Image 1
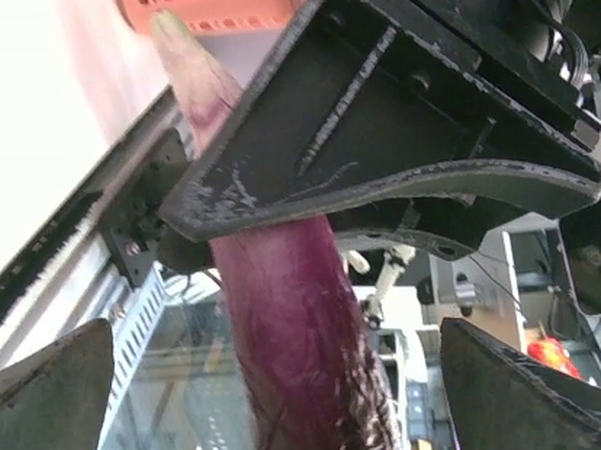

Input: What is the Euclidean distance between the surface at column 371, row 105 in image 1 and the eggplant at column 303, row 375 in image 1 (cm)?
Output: 7.9 cm.
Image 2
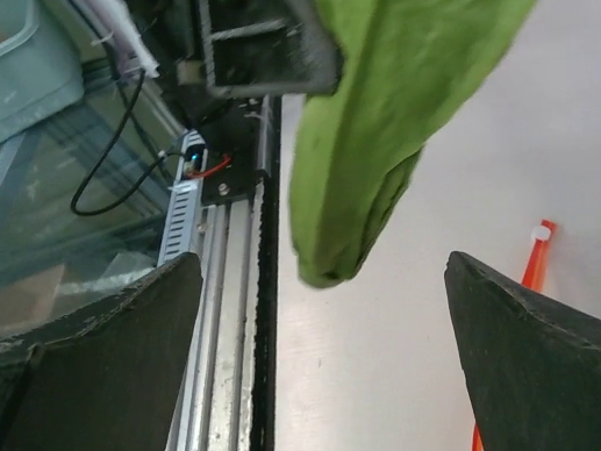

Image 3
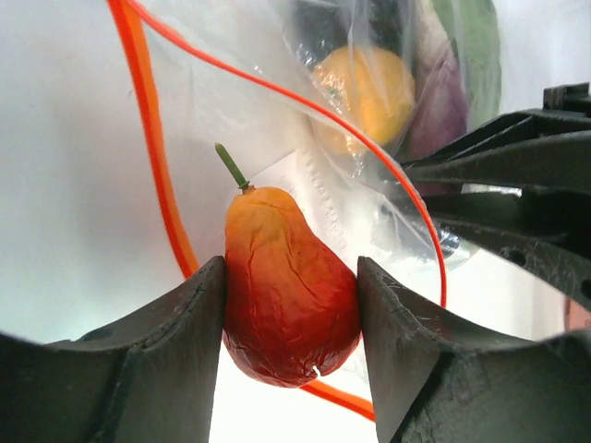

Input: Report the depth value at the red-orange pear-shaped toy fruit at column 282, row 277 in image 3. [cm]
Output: 12.8 cm.
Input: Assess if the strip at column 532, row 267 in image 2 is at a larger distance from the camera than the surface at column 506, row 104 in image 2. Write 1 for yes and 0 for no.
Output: 0
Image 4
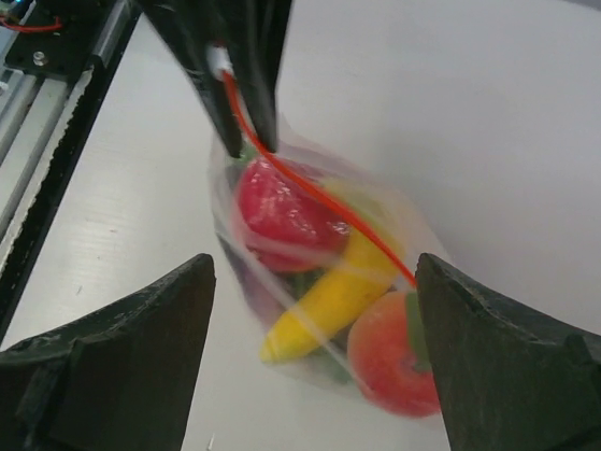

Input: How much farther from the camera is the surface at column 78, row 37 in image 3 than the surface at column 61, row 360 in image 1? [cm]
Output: 3.2 cm.
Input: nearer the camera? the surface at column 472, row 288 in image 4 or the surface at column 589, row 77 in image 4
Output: The surface at column 472, row 288 in image 4.
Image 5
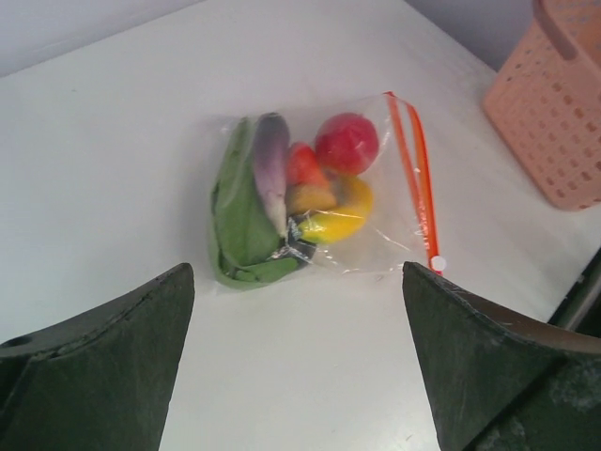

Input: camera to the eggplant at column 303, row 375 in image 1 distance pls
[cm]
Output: 14.8 cm.
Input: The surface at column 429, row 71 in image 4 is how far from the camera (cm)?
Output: 51.9 cm.
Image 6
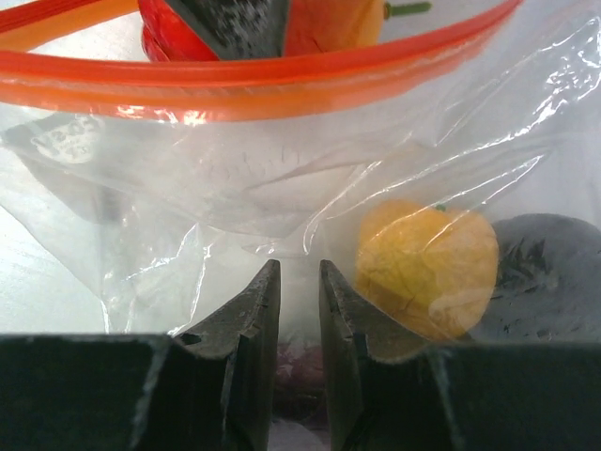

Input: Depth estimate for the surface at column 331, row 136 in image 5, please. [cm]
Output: 43.1 cm.
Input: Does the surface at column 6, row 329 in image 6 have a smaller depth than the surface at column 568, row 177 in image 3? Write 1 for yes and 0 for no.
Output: 0
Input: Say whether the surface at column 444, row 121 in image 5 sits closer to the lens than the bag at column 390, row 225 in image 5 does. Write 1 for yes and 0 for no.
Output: 0
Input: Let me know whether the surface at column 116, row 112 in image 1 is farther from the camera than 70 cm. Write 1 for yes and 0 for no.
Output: 0
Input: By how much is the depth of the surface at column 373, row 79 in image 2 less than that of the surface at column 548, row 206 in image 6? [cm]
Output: 5.9 cm.
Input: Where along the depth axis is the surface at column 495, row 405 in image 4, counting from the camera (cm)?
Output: 8.5 cm.
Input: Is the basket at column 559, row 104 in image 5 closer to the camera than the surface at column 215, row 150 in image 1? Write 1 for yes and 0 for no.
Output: 0
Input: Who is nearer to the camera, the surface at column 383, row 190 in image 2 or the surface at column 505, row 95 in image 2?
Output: The surface at column 383, row 190 in image 2.
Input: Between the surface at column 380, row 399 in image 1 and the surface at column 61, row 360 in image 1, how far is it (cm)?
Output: 8.7 cm.
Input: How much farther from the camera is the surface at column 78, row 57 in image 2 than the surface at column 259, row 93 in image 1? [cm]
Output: 68.8 cm.
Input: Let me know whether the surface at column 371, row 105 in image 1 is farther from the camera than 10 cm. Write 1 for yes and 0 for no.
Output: 1
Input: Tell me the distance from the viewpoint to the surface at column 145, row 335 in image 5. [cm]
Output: 10.2 cm.
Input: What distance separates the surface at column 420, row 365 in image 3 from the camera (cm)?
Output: 7.3 cm.
